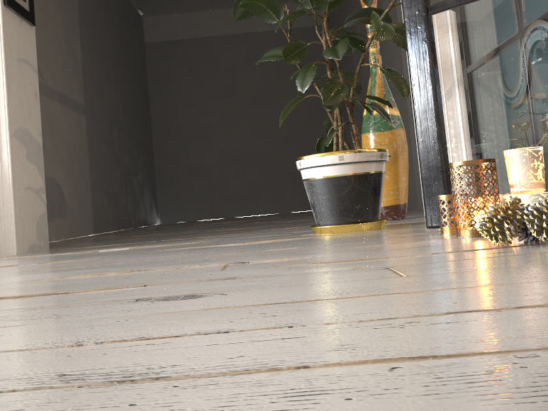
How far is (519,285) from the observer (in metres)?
0.77

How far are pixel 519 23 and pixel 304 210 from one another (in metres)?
7.20

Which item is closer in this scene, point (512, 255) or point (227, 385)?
point (227, 385)

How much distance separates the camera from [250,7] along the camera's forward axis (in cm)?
241

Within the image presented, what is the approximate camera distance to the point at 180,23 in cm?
885

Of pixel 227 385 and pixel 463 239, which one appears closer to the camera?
pixel 227 385

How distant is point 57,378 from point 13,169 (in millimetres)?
2575

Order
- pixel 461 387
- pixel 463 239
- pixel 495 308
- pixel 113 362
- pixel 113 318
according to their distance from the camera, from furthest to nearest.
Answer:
pixel 463 239
pixel 113 318
pixel 495 308
pixel 113 362
pixel 461 387

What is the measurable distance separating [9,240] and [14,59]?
873mm

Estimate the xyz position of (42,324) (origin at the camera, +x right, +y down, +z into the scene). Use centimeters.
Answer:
(-29, 15, 78)

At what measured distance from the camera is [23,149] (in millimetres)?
2981

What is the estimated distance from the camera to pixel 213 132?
29.1 feet

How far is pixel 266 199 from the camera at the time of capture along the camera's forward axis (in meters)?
8.86

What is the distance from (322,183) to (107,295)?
1.39 meters

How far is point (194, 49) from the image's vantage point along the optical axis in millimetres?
8853

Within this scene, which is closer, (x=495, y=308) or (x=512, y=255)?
(x=495, y=308)

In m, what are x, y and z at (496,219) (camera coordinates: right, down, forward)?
(0.44, 0.03, 1.27)

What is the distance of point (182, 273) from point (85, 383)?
2.69 feet

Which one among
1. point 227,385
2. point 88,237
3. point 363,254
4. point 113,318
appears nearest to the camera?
point 227,385

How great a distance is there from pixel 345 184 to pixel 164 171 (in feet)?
22.4

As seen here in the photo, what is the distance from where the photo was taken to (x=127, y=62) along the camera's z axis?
7.55 metres

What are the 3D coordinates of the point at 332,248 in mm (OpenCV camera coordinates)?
(149, 108, 1623)

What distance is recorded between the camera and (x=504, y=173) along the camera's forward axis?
1.75 meters
